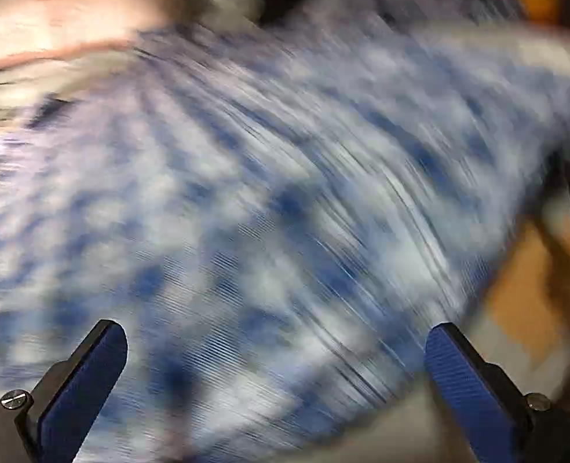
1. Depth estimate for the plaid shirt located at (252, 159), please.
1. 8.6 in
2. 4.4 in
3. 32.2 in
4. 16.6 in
1
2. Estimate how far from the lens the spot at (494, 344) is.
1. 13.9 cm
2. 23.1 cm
1
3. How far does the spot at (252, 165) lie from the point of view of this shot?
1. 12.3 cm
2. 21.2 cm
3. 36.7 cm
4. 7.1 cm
2
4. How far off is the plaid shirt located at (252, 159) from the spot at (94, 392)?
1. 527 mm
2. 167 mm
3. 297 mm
2
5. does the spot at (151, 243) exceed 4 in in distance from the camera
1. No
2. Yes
2
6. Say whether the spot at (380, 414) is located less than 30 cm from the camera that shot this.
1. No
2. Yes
2
